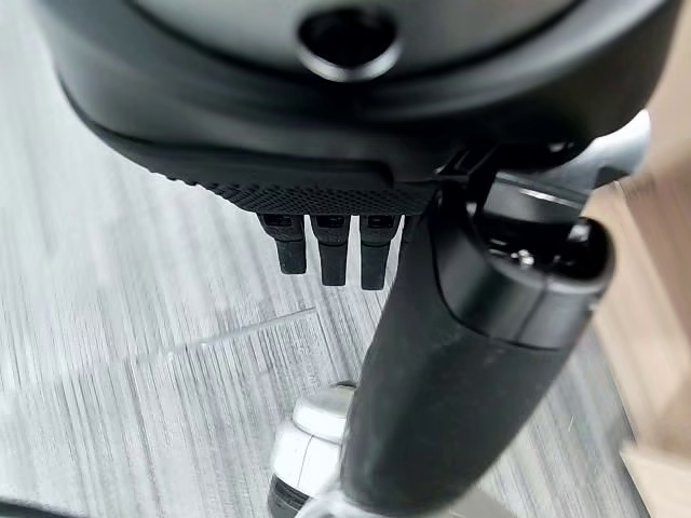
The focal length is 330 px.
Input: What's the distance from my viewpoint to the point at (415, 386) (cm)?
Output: 8.7 cm.
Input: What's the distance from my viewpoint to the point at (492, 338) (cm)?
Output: 7.0 cm.
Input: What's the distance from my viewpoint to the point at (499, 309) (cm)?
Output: 6.7 cm.
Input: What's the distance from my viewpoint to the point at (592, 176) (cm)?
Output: 6.3 cm.
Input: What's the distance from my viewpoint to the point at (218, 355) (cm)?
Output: 54.1 cm.
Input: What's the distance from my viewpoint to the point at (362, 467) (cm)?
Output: 11.5 cm.
